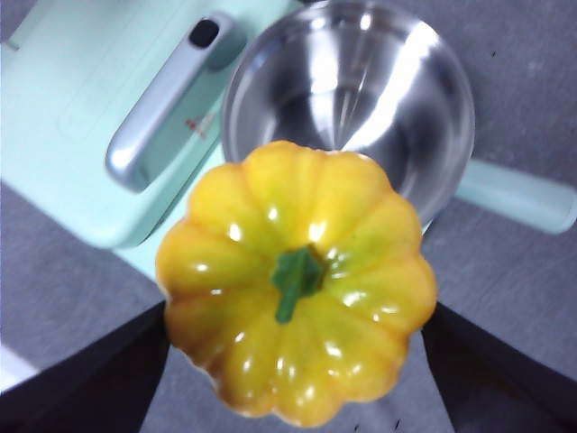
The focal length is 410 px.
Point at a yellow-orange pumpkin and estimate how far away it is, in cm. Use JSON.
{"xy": [297, 279], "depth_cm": 9.5}
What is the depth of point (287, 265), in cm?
9.8
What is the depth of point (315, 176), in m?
0.108
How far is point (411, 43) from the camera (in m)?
0.252
